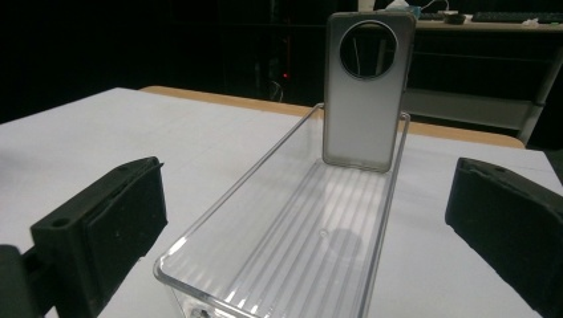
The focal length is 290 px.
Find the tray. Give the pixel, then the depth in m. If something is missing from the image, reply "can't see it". [299, 224], 0.262 m
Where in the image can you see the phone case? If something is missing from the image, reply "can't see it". [368, 90]
